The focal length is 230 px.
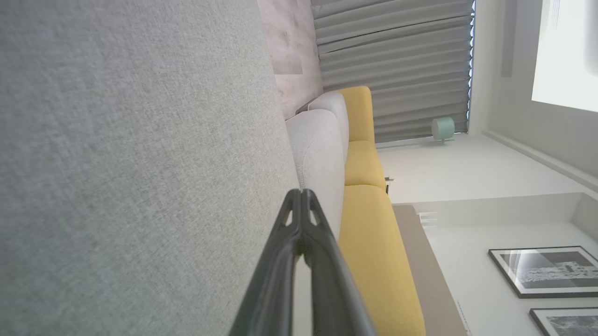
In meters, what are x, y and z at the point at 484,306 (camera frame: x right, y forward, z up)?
(1.095, 1.283, -0.763)

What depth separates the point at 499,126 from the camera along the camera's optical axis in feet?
9.687

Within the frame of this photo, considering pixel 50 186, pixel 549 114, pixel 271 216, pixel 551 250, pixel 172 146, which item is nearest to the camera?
pixel 50 186

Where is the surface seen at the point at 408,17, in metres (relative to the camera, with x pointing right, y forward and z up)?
(1.433, 2.906, 2.112)

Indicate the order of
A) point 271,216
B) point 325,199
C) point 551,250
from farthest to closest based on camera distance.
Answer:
1. point 551,250
2. point 325,199
3. point 271,216

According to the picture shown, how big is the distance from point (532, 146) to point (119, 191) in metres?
3.531

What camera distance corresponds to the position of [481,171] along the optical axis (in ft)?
7.240

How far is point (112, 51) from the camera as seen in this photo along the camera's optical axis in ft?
0.386

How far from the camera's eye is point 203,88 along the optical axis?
18.4cm

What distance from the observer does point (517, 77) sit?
2.538m

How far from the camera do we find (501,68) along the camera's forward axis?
2.815m

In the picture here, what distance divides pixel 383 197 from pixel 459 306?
0.781m

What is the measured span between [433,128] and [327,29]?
2.004 m

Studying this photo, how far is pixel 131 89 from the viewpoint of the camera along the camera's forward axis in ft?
0.412

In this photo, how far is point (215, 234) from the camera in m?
0.180

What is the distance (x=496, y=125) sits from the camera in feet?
9.930

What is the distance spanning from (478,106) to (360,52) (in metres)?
1.831

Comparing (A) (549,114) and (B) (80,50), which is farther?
(A) (549,114)

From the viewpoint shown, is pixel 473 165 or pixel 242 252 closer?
pixel 242 252

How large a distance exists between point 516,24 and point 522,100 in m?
0.875

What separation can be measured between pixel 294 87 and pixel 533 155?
252.6 centimetres

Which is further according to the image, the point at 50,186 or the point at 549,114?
the point at 549,114

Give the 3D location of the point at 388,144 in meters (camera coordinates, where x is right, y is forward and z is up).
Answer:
(1.377, 3.471, 0.503)
